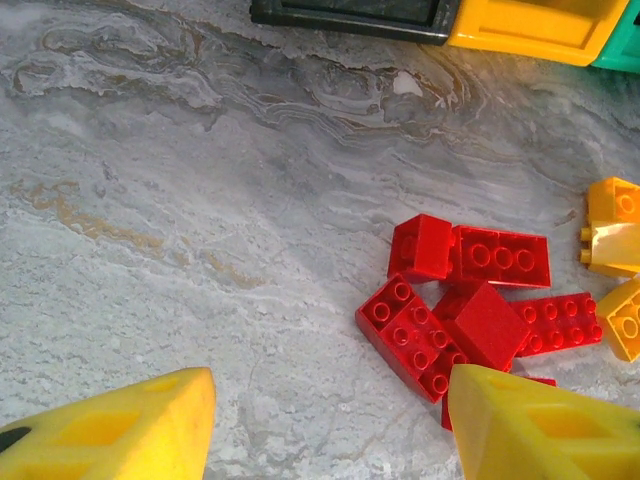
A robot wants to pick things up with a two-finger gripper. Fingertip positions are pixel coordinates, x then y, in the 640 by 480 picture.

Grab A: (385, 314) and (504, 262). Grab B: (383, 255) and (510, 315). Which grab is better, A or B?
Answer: B

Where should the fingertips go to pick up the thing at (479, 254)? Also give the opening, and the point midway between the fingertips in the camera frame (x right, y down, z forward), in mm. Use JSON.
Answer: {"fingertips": [[359, 282], [476, 384]], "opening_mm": 90, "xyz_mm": [52, 52, 218]}

